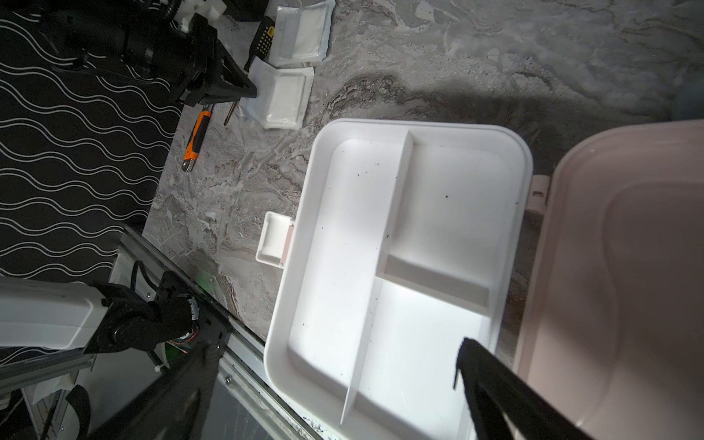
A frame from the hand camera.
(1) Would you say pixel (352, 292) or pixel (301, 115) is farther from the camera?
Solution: Pixel (301, 115).
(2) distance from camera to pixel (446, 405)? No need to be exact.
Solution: 164 mm.
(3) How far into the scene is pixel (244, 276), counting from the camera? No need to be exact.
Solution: 400 mm.
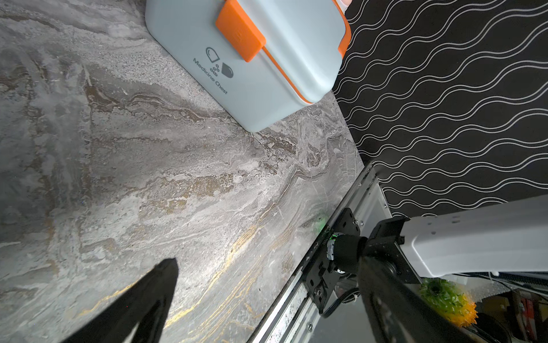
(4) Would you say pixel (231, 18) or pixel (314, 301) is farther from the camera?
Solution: Pixel (314, 301).
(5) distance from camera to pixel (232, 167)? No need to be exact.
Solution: 287 mm.
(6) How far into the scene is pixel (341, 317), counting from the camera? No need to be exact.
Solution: 369 mm.
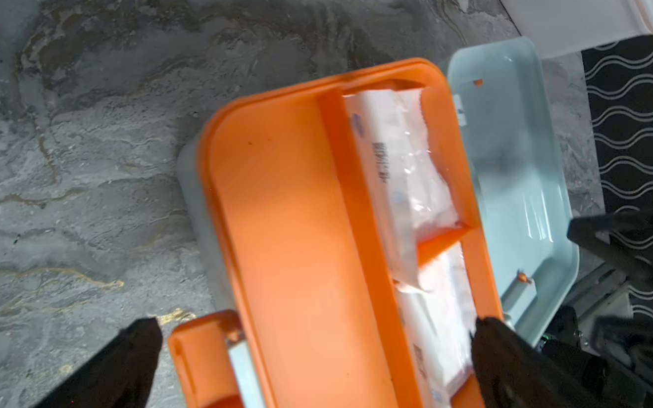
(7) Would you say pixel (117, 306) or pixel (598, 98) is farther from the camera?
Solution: Pixel (598, 98).
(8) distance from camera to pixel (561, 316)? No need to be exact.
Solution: 507 mm.
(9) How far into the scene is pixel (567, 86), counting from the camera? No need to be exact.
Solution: 520 mm.
